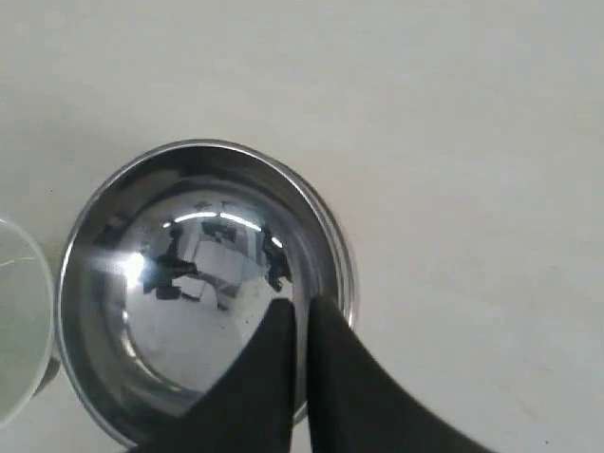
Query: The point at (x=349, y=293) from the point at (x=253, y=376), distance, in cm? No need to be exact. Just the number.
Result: 12
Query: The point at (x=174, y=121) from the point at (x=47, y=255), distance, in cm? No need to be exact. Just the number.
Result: 13
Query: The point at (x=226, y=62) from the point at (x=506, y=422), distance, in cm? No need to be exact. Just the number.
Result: 26
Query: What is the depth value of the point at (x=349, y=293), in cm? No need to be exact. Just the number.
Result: 19
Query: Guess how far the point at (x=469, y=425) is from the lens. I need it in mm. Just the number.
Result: 244
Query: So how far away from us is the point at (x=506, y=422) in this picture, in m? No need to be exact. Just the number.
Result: 0.24
